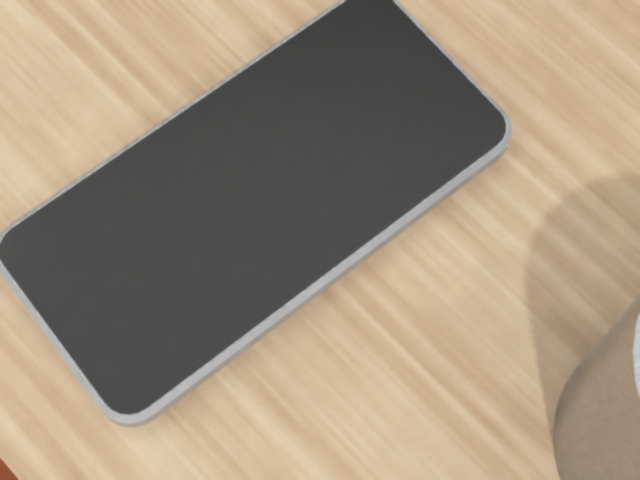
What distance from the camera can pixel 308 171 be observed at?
309 millimetres

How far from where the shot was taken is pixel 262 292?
0.30 m

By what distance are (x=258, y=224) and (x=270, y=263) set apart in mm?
12

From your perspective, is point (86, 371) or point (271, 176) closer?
point (86, 371)

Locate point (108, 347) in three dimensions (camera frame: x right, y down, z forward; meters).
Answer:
(-0.057, 0.029, 0.290)

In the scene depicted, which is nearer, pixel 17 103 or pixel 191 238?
pixel 191 238

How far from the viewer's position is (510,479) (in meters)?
0.29

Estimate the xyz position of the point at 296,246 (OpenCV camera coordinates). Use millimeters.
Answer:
(-7, 2, 301)

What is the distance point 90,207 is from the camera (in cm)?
30.5

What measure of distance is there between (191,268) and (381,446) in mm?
71

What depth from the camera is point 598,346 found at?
262 millimetres

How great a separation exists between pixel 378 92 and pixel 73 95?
9.2cm

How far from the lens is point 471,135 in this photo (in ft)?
1.03

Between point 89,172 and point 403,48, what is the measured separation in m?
0.10

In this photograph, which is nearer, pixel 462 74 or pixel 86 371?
pixel 86 371

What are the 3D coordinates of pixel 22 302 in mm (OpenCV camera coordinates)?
(-81, 17, 296)

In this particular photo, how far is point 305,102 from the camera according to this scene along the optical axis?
318mm

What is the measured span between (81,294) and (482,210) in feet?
0.38

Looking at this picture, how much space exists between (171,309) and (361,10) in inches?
4.28

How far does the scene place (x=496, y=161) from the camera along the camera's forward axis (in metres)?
0.32

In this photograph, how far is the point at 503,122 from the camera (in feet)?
1.03
